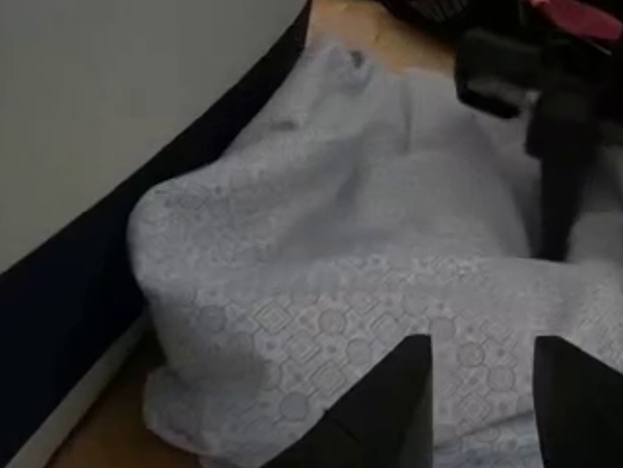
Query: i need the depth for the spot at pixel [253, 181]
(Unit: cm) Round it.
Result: 20
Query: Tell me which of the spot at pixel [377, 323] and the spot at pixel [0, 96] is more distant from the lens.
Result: spot at pixel [377, 323]
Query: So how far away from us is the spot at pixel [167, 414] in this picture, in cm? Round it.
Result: 19
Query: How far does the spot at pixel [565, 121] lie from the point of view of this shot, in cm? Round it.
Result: 24
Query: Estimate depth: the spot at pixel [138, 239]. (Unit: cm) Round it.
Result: 18
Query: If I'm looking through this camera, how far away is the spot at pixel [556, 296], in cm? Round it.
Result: 17
